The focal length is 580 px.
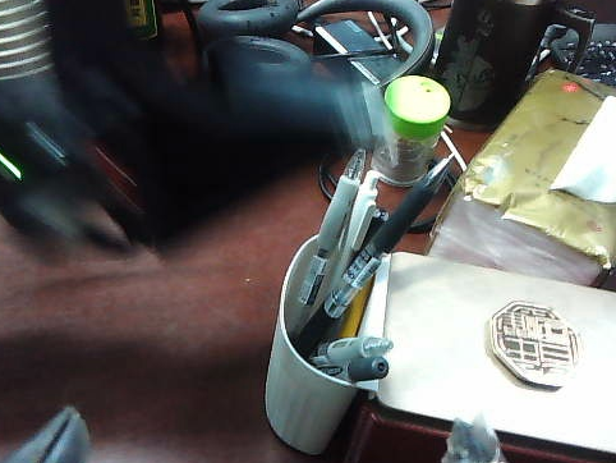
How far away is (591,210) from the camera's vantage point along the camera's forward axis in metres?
0.353

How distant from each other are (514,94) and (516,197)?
0.628 ft

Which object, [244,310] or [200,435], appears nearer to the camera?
[200,435]

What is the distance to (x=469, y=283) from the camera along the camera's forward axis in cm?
31.3

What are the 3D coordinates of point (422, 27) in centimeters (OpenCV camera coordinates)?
(11.0, -19.5, 54.8)

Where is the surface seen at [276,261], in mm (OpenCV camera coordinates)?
(-23, 22, 426)

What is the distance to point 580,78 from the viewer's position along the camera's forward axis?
44.8cm

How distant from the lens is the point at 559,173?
0.366 m

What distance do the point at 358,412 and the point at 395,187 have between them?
0.239 meters

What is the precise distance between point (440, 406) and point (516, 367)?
0.142 feet

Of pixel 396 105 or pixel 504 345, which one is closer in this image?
pixel 504 345

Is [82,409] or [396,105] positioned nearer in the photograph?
[82,409]

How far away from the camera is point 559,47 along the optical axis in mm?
596

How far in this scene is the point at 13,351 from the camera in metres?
0.367

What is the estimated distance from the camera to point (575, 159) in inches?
14.41

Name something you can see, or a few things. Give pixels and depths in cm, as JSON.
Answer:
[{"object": "holder", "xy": [299, 383], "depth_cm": 28.3}, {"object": "black pen", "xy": [398, 227], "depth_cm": 28.4}, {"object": "whitish translucent pen", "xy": [331, 232], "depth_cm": 29.8}]

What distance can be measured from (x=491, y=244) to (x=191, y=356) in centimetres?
20.5

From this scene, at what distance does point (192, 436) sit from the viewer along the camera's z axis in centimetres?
34.1
